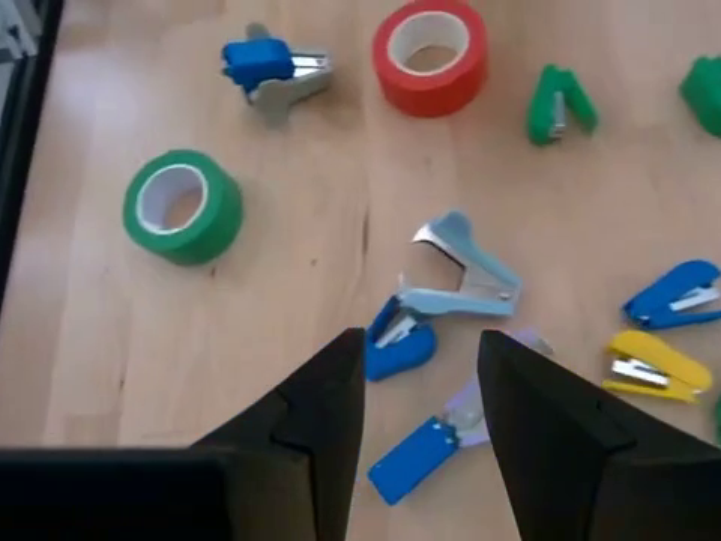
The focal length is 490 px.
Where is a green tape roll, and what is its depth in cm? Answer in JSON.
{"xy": [182, 173], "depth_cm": 26.9}
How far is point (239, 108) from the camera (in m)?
0.303
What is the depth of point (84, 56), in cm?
35.0
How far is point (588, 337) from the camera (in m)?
0.220
